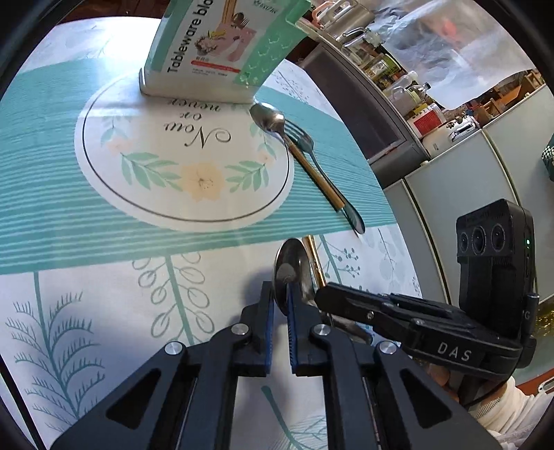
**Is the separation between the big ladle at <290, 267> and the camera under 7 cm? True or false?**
False

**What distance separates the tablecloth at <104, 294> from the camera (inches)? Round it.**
3 in

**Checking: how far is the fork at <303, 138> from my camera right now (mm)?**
227 mm

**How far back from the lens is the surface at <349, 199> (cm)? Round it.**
26 cm

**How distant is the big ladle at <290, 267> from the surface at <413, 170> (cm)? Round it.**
73 cm

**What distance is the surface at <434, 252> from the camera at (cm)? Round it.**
54 cm

